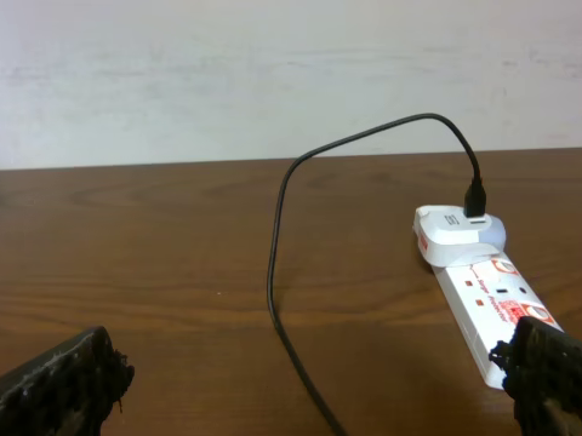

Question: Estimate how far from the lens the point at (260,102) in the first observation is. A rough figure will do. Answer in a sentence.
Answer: The scene depth at the point at (260,102) in the first observation is 58 centimeters.

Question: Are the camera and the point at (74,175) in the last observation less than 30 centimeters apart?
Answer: no

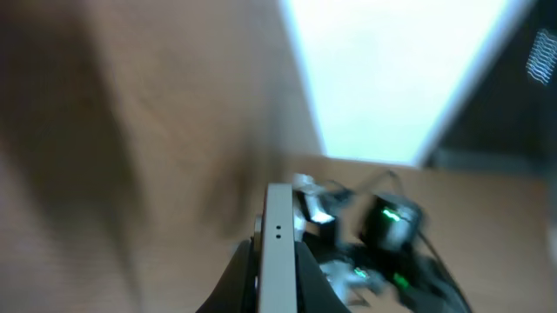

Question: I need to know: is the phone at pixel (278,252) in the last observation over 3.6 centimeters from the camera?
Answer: yes

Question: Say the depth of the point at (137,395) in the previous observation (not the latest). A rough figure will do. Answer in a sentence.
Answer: The camera sees the point at (137,395) in the previous observation (not the latest) at a depth of 28 centimeters.

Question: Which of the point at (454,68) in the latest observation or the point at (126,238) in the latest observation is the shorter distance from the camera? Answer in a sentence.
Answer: For the point at (454,68) in the latest observation versus the point at (126,238) in the latest observation, closer to the camera is the point at (126,238) in the latest observation.

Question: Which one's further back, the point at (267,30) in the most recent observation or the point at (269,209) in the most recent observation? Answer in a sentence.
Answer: Between the point at (269,209) in the most recent observation and the point at (267,30) in the most recent observation, the one that lies farther from the camera is the point at (267,30) in the most recent observation.

